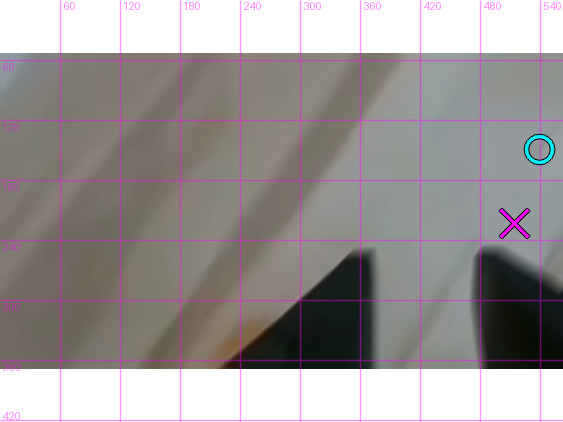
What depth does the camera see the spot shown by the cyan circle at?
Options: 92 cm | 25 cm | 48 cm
25 cm
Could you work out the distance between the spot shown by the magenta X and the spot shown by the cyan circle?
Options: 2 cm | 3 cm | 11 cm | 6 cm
3 cm
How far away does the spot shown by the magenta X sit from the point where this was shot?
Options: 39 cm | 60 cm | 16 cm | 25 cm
25 cm
